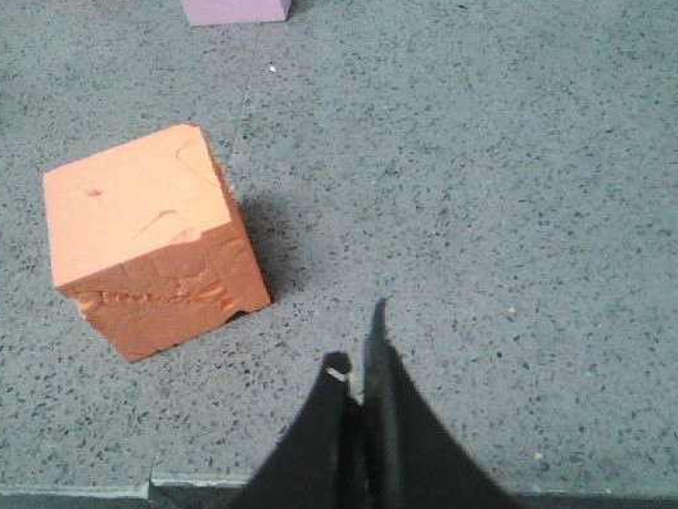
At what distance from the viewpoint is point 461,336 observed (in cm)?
24.9

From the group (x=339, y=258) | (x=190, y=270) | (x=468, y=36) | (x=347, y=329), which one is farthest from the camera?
(x=468, y=36)

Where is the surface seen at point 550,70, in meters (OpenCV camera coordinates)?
(0.111, -0.097, 0.328)

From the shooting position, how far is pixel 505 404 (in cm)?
23.2

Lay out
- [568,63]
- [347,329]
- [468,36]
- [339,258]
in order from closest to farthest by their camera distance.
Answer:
[347,329], [339,258], [568,63], [468,36]

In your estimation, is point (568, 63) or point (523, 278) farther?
point (568, 63)

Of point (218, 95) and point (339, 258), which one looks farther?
point (218, 95)

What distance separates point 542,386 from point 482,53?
193 mm

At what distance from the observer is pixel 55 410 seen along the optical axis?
259 millimetres

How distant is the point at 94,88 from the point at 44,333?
0.166m

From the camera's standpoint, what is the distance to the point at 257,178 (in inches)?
12.42

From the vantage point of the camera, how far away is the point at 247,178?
31.7 cm

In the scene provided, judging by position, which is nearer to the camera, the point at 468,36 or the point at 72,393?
the point at 72,393

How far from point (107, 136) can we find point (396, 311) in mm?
197

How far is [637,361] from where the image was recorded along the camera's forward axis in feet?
0.765

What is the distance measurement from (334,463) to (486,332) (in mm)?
180

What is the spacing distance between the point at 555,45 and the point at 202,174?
21.3 centimetres

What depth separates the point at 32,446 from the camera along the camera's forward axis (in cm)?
25.2

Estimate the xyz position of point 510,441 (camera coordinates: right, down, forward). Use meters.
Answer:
(0.060, 0.065, 0.224)

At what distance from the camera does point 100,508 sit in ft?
0.801

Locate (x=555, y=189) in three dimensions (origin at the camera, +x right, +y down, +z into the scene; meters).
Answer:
(0.098, -0.029, 0.283)

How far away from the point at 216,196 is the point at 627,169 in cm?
18.4

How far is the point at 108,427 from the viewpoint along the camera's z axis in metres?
0.251
